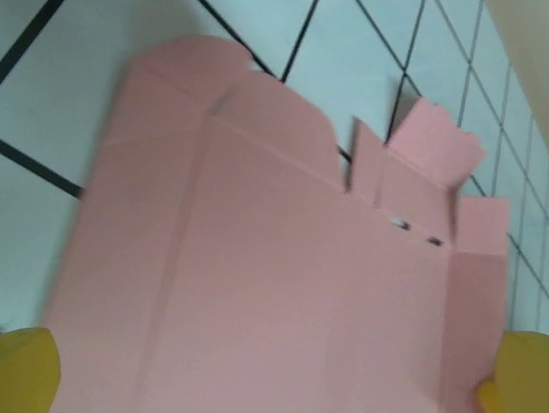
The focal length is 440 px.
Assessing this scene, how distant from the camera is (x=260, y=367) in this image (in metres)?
0.205

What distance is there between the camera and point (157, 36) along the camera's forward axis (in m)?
0.171

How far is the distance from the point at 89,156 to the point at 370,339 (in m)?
0.199

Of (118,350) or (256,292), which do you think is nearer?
(118,350)

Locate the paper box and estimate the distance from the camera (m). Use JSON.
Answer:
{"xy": [285, 287], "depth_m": 0.219}

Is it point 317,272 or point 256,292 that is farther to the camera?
point 317,272

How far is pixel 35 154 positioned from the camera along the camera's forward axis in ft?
0.452

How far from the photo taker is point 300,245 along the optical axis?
9.03 inches

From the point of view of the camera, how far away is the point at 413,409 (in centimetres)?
30.9

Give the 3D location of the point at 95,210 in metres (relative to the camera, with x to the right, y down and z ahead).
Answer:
(-0.061, 0.001, 0.152)

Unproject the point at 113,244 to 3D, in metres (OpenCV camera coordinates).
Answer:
(-0.057, 0.013, 0.156)

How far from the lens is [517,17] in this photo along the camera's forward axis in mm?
498

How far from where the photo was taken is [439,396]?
33.4 cm

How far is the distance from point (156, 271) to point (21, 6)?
3.93 inches

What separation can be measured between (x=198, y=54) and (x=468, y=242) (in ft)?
0.886

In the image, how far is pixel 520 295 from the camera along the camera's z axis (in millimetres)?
506

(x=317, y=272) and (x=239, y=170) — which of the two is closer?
(x=239, y=170)

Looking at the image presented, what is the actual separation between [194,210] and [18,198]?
2.60 inches
